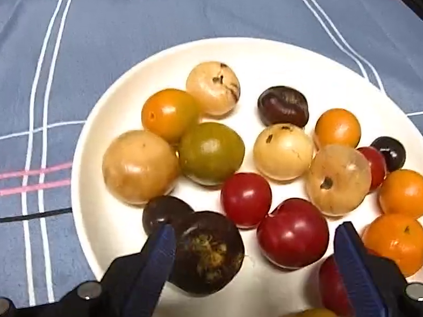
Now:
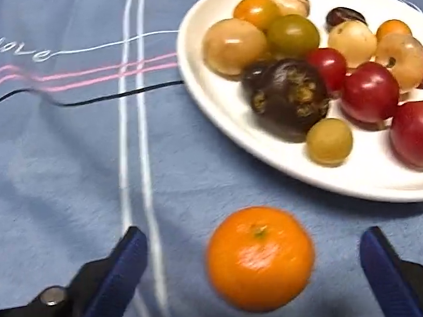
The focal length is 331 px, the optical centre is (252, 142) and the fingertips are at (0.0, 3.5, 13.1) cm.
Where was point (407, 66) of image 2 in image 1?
[345, 195]
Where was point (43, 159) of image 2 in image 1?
out of view
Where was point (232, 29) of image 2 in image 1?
[133, 154]
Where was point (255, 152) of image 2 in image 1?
out of view
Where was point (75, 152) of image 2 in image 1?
out of view
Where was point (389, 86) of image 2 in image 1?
[317, 233]
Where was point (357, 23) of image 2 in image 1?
[290, 130]
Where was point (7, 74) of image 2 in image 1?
out of view
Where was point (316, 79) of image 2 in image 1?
[229, 232]
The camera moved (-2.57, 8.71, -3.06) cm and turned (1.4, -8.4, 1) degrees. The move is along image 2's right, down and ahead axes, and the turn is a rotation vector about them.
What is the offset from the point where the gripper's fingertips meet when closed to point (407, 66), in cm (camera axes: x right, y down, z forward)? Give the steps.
Match in image 1: (345, 195)
Lens distortion: significant, but it mostly cancels in the depth
Corrected for the turn = (345, 195) rotated by (-1.4, 8.4, -1) degrees = (402, 204)
Shift in y = 204 - 66 = 138 px
Pixels from centre = 204 - 142 = 62 px
Depth = (focal length · move down - pixels from centre · move ahead) / shift = (331 · 8.71 - 62 · (-3.06)) / 138 = (2883.01 - (-189.72)) / 138 = 3072.73 / 138 = 22.3 cm
Right of the camera ≈ 11.6 cm
Down from the camera ≈ -5.6 cm
Offset = (right, down, depth) - fingertips = (11.6, -5.6, 22.3) - (0.0, 3.5, 13.1) = (11.6, -9.1, 9.2) cm
Is that point where the fingertips would close? no
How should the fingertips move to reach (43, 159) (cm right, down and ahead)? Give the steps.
Match in image 1: out of view, so can't triangulate
Depth ≈ 16.0 cm
Right of the camera ≈ -11.8 cm
Down from the camera ≈ 1.0 cm
Offset = (right, down, depth) - fingertips = (-11.8, 1.0, 16.0) - (0.0, 3.5, 13.1) = (-11.8, -2.5, 2.9) cm
Is that point where the fingertips would close? no
